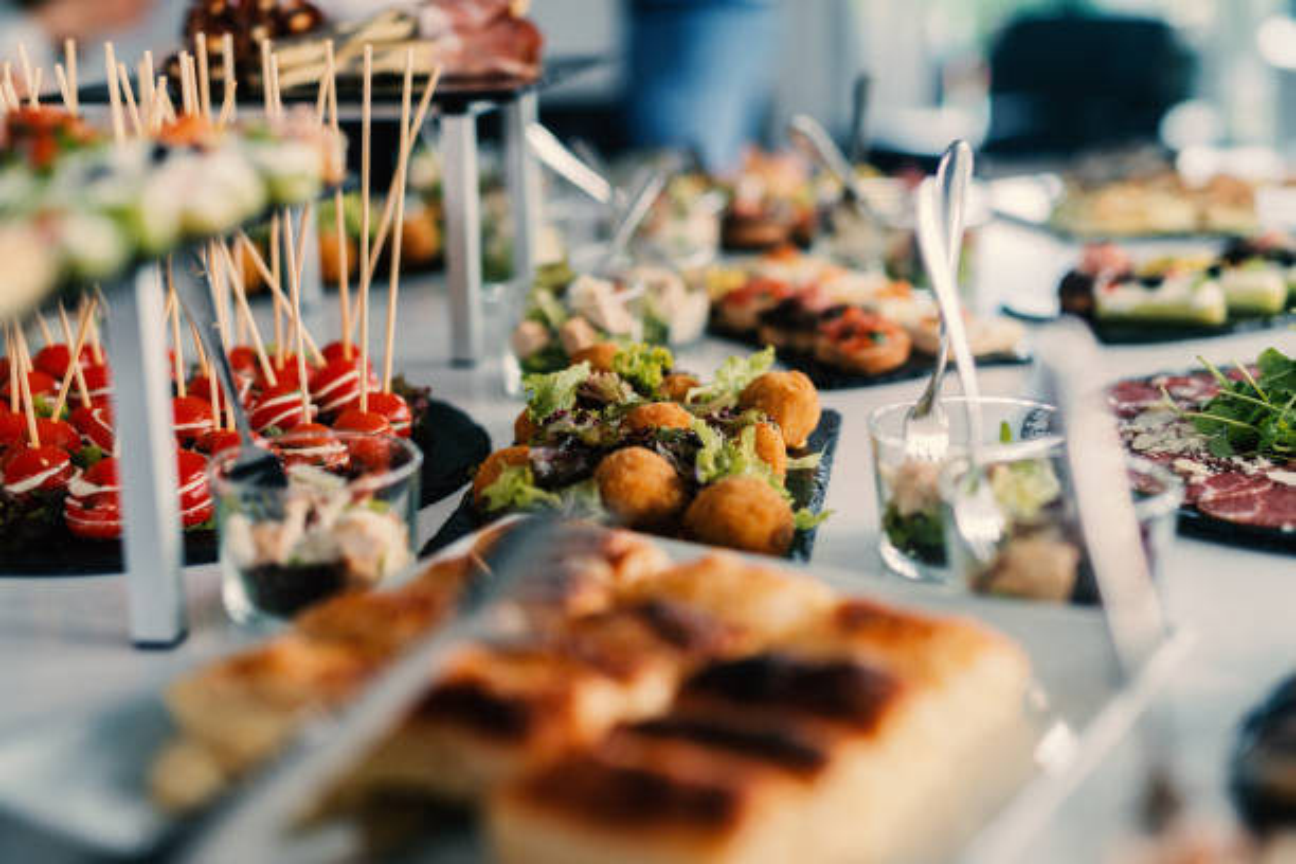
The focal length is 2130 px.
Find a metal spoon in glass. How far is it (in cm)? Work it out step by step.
Position in the image: (977, 483)
Endpoints: (930, 178), (985, 560)
Apparent span = √((985 − 930)² + (560 − 178)²) = 386 px
Actual span ≈ 12.5 cm
Distance = focal length × actual span ÷ apparent span = 2130 × 12.5 ÷ 386 = 69.0 cm
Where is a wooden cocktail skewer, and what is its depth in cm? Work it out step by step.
Position in the image: (365, 223)
Endpoints: (361, 409), (369, 45)
Apparent span = √((369 − 361)² + (409 − 45)²) = 364 px
Actual span ≈ 14.9 cm
Distance = focal length × actual span ÷ apparent span = 2130 × 14.9 ÷ 364 = 87.2 cm
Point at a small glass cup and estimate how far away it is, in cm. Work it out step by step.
Position in the image: (1047, 524)
Endpoints: (945, 534), (1178, 507)
Apparent span = √((1178 − 945)² + (534 − 507)²) = 235 px
Actual span ≈ 7.5 cm
Distance = focal length × actual span ÷ apparent span = 2130 × 7.5 ÷ 235 = 68.0 cm
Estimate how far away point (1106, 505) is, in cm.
67.2
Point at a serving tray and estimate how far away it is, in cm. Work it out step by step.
Position in the image: (797, 486)
Endpoints: (424, 545), (831, 473)
Apparent span = √((831 − 424)² + (545 − 473)²) = 413 px
Actual span ≈ 16.3 cm
Distance = focal length × actual span ÷ apparent span = 2130 × 16.3 ÷ 413 = 84.1 cm
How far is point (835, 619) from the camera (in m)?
0.625
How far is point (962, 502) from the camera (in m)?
0.692
